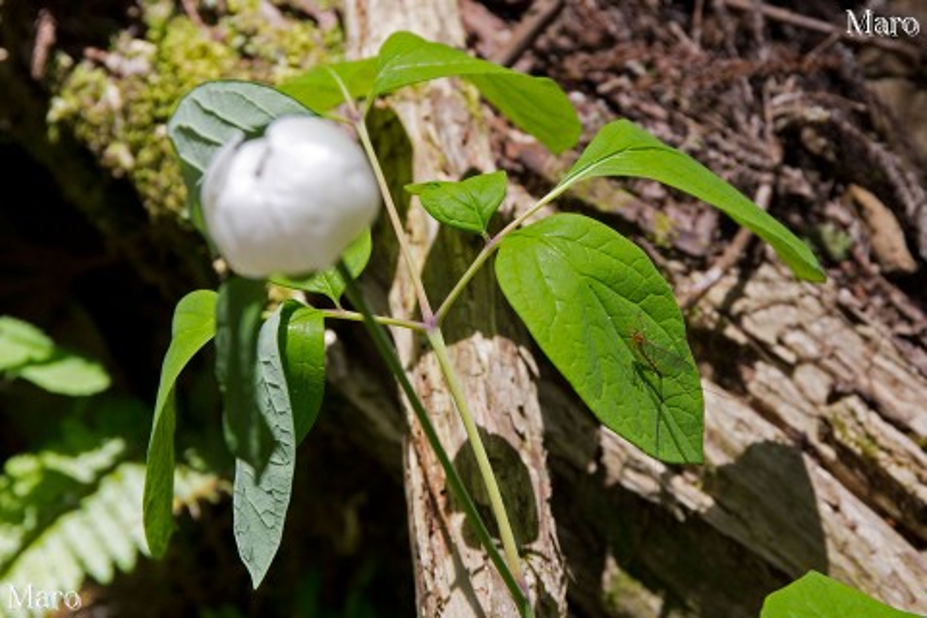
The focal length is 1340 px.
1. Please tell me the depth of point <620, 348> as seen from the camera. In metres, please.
0.417 m
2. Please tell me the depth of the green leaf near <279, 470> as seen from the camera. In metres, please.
0.393 m
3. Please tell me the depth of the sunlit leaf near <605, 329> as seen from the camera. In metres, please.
0.419 m
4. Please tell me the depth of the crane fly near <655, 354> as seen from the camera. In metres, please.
0.421 m
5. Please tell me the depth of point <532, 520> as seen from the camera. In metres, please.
0.456 m
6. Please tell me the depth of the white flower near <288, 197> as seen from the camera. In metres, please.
0.314 m
